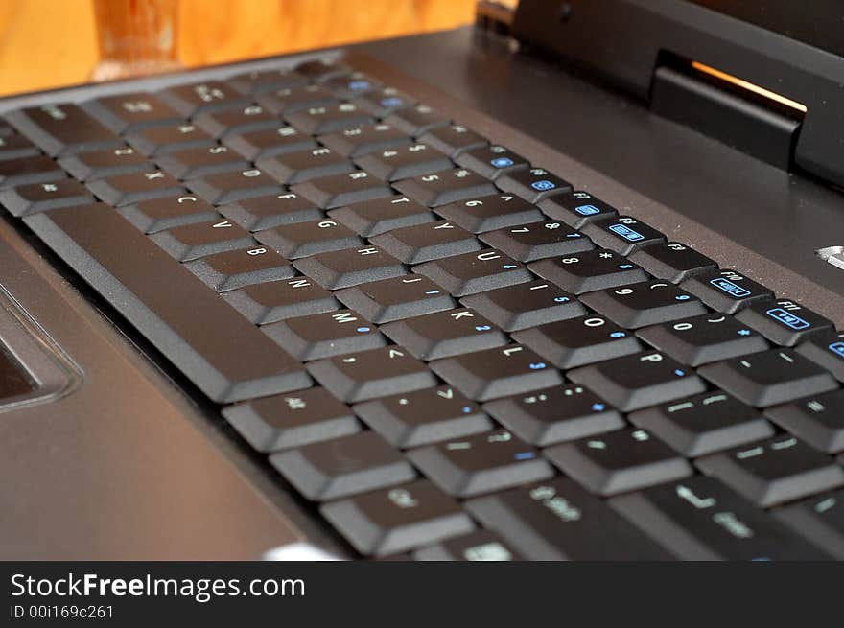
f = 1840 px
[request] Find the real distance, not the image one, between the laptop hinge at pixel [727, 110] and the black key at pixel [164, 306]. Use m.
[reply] 0.148m
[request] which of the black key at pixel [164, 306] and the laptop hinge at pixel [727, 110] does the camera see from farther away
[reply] the laptop hinge
